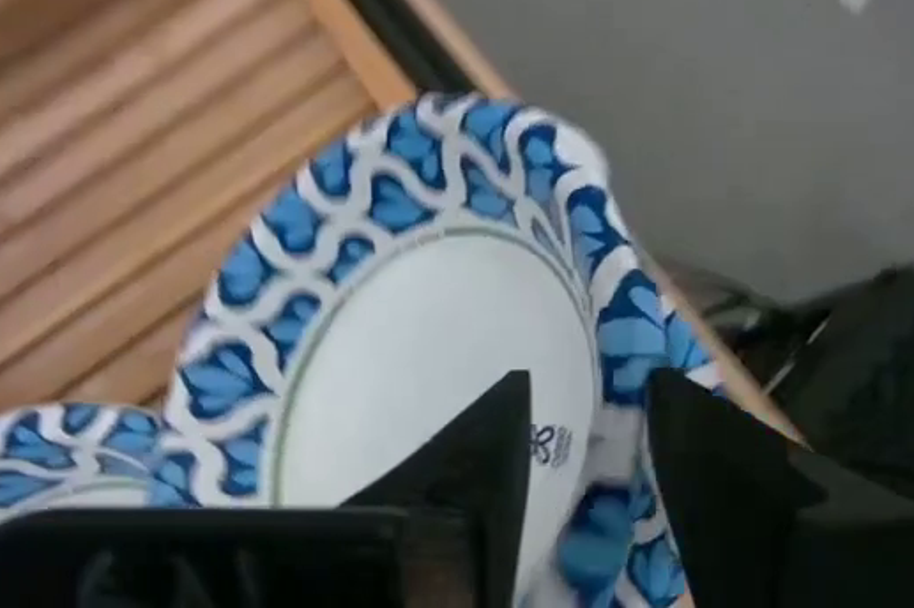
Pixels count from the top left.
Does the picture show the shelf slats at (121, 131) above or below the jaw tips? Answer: Above.
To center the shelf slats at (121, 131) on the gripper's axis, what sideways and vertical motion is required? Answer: 0.21 m to the left, 0.03 m up.
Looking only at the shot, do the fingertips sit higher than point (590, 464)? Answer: Yes.
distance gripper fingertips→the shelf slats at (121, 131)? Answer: Around 0.28 m.
